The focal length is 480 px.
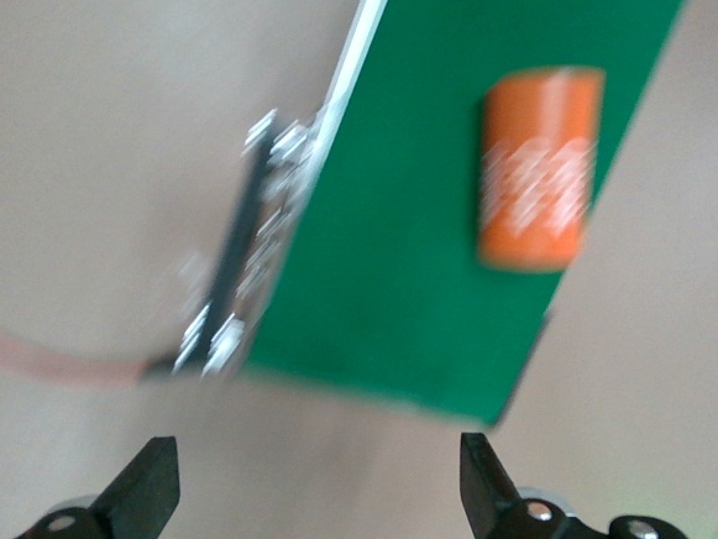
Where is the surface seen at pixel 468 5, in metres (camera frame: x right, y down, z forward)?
(0.050, -0.119, 0.215)

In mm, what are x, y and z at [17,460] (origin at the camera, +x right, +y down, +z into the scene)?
(-200, 112, 277)

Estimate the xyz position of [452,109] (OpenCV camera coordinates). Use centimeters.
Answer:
(4.4, -7.5, 22.5)

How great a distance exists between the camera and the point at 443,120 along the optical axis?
0.225 m

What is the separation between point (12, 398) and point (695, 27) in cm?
49.7

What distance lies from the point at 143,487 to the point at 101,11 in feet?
0.755

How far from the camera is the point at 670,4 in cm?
23.8

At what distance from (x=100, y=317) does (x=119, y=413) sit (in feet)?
0.203

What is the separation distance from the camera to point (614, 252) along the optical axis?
1.173 feet

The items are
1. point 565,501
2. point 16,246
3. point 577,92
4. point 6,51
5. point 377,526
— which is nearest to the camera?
point 577,92

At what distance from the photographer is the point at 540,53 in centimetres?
22.8

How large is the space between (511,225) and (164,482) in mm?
176

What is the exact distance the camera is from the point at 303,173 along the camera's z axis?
226 mm

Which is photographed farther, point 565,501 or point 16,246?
point 565,501

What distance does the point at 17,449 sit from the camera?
0.903 ft

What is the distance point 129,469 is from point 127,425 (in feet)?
0.611

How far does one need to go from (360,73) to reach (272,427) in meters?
0.226

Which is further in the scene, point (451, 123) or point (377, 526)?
point (377, 526)

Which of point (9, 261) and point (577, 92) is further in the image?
point (9, 261)

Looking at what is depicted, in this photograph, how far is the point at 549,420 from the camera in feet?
1.241

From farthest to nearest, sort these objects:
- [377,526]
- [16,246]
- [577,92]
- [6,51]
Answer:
[377,526], [16,246], [6,51], [577,92]

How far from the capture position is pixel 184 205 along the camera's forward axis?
10.60 inches

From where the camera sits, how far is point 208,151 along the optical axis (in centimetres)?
26.6
